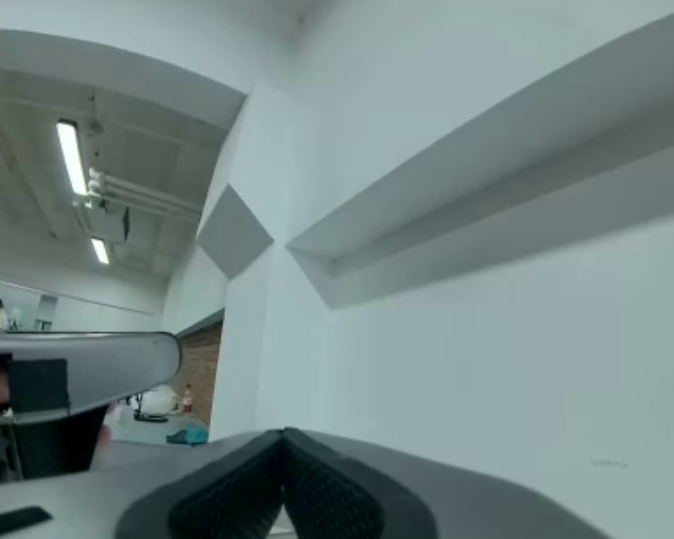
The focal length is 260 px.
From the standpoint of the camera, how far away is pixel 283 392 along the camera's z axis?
1.812ft

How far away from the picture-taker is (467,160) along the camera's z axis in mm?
406

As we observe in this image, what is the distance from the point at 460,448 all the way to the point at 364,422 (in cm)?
21.8

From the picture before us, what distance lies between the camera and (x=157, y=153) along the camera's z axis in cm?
230.2

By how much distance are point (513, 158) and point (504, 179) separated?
1.97 inches

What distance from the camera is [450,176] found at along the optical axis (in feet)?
1.45

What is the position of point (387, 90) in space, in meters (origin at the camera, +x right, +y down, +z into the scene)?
(0.111, -0.362, 0.503)

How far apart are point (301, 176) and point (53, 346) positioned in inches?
28.26

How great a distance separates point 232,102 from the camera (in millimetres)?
926

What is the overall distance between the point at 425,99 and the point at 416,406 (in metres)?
0.52

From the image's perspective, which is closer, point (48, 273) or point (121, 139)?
point (121, 139)

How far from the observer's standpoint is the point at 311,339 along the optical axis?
64.3 cm

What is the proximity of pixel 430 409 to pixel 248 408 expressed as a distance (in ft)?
1.29

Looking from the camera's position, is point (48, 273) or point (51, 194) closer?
point (51, 194)

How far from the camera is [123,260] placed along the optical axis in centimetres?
417.6

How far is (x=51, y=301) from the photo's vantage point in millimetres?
3414

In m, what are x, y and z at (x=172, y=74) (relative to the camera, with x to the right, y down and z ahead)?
(-0.562, -0.750, 0.763)

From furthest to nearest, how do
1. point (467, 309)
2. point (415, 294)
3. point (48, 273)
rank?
point (48, 273)
point (415, 294)
point (467, 309)

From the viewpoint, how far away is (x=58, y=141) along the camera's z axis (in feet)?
6.22

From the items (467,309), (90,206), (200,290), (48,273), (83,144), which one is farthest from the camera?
(48,273)

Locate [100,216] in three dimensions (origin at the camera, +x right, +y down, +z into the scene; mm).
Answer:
(-2954, -784, 2575)

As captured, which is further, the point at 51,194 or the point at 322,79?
the point at 51,194

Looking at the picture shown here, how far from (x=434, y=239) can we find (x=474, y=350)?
0.22 metres
